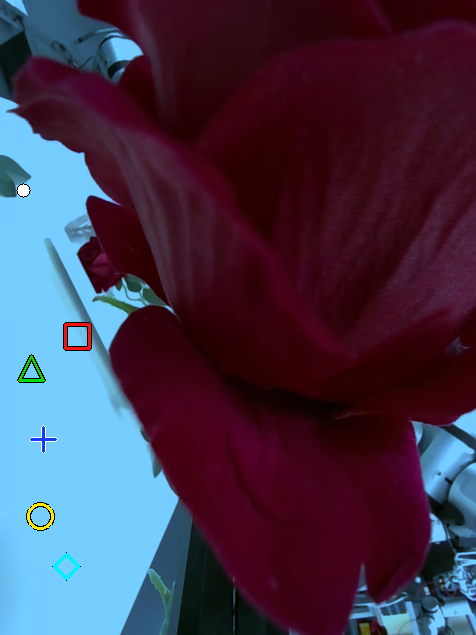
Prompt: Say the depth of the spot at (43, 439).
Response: 46.3 centimetres.

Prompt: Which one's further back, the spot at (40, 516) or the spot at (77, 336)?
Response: The spot at (77, 336).

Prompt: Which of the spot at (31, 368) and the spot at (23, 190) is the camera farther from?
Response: The spot at (23, 190).

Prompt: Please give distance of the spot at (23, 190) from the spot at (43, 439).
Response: 35.7 centimetres.

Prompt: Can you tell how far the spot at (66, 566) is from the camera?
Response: 43.9 centimetres.

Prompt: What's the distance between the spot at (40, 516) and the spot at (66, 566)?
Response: 6.9 centimetres.

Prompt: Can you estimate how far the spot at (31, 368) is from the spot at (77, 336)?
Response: 11.0 centimetres.

